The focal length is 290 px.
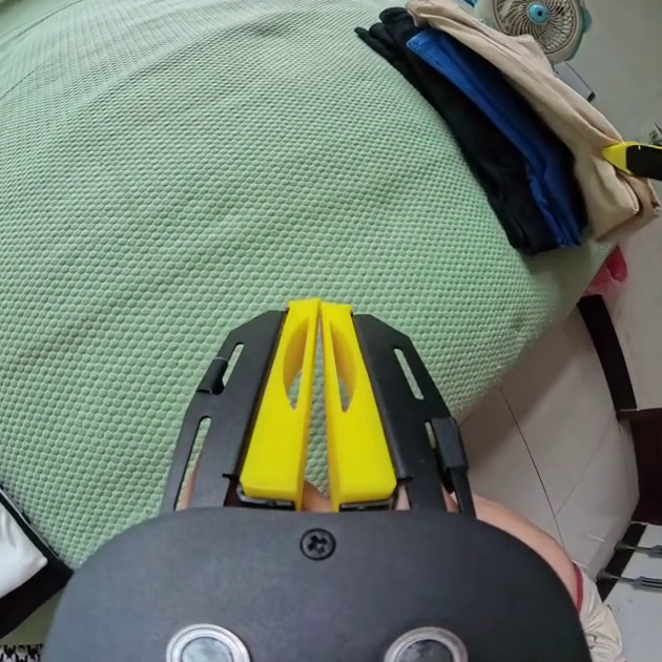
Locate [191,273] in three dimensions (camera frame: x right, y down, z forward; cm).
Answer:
(-11.7, -4.7, 22.8)

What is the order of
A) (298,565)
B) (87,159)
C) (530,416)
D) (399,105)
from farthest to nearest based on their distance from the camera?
(530,416) > (399,105) > (87,159) > (298,565)

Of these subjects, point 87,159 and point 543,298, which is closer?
point 87,159

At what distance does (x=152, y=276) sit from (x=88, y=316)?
0.220ft

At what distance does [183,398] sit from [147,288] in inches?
3.77

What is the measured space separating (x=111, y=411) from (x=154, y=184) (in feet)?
0.672

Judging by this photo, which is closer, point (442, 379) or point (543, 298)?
point (442, 379)

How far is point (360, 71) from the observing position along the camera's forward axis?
0.998ft

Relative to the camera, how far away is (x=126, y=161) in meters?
0.219

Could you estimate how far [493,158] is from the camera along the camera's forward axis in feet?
0.964

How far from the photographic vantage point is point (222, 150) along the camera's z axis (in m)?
0.245

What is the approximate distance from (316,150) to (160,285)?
0.664 feet

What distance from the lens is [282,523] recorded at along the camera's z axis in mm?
51

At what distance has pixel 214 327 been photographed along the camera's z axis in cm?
22.7

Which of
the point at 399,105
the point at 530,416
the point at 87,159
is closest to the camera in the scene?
the point at 87,159

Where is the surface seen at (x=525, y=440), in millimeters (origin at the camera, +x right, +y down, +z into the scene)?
(806, 459, 1020)

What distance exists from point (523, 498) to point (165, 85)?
1.633m

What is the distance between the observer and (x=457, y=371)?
0.282m

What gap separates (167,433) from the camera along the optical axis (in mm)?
207

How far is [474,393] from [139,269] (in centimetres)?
35.2

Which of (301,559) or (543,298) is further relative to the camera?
(543,298)

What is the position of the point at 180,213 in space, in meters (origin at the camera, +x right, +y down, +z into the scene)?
(-0.134, -0.103, 0.229)

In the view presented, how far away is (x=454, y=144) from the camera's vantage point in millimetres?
321
